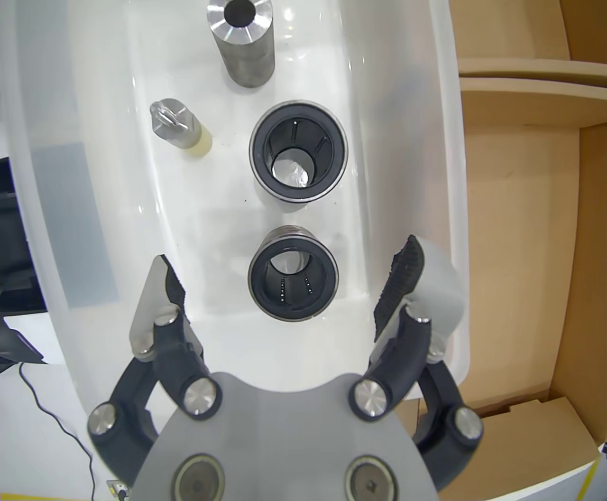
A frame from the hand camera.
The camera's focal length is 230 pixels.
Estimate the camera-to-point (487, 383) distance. 22.5 cm
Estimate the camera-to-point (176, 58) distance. 16.9 cm
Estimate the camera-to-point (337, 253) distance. 19.8 cm
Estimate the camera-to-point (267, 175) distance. 12.1 cm
